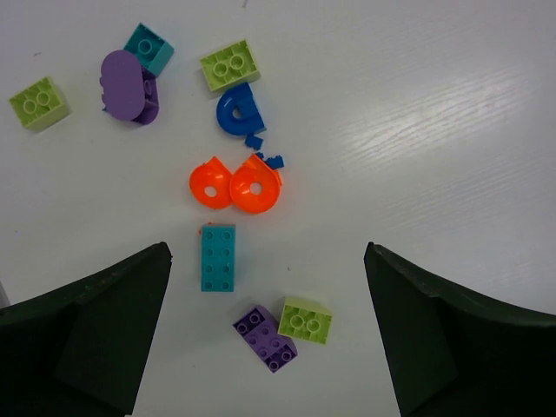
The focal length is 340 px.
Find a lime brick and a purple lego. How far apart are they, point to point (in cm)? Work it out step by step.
Lime brick: pixel (306, 321), depth ≈ 32.2 cm
Purple lego: pixel (130, 97), depth ≈ 30.8 cm
Offset across the image ≈ 26.3 cm
Depth offset = 32.2 − 30.8 = 1.4 cm
Total distance = √(offset across the image² + depth offset²) = √(26.3² + 1.4²) = 26.3 cm
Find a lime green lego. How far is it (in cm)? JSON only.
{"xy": [39, 106], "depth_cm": 32.8}
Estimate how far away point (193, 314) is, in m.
0.352
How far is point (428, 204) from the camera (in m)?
0.322
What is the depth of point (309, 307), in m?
0.322
